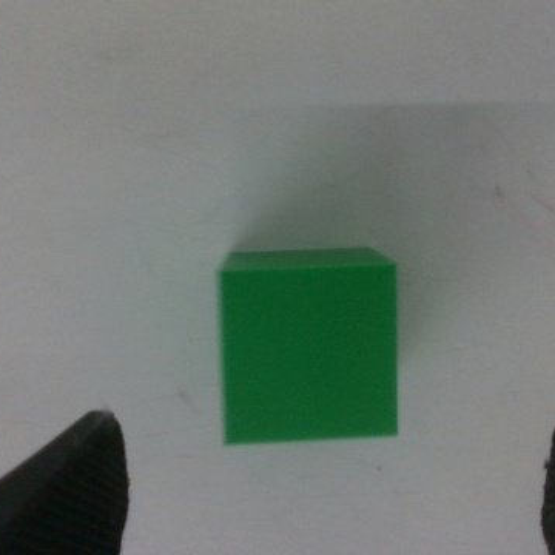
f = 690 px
- How far forward until the jaws are level with the green cube @ 309,346?
- 0.080 m
